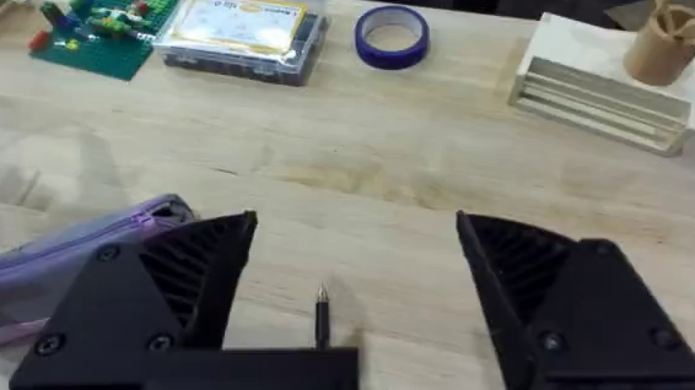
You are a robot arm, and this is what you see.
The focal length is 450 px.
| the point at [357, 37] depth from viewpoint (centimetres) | 57 |
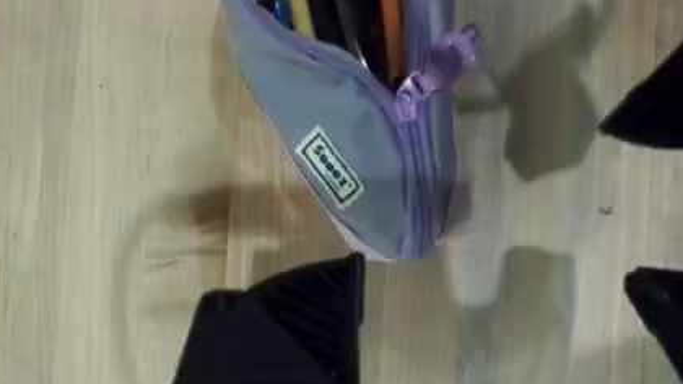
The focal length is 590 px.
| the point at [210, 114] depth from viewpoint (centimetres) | 35 |
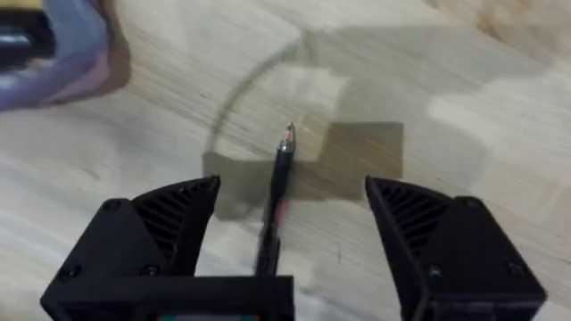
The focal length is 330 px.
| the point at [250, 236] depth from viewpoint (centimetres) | 26 |
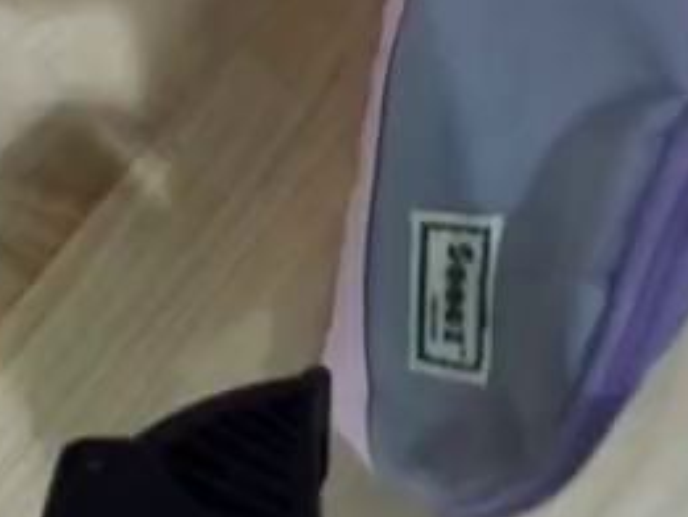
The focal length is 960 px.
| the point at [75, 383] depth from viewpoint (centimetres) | 26 |
